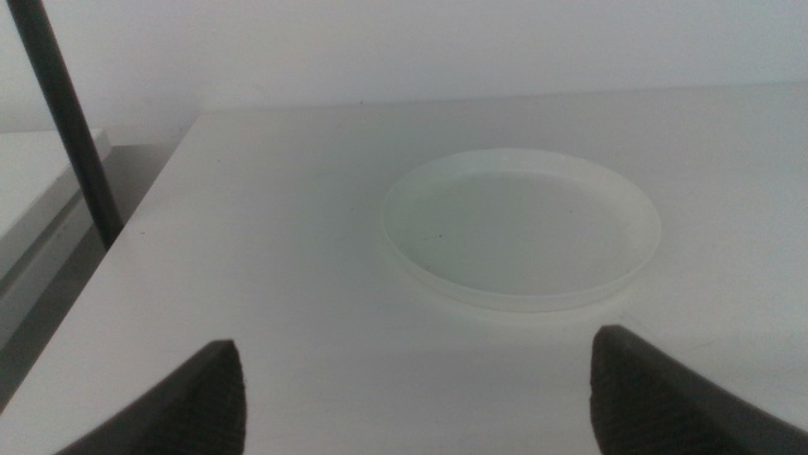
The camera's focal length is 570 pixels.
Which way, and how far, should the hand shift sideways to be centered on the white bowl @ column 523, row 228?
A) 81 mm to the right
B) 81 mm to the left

A

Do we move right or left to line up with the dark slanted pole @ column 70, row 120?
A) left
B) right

A

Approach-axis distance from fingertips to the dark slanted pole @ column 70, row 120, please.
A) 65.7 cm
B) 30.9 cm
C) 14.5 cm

B

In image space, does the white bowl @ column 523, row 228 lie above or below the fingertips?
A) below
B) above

B

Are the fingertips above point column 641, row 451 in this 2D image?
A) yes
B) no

A

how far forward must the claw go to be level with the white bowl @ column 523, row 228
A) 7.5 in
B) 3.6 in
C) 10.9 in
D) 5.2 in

C

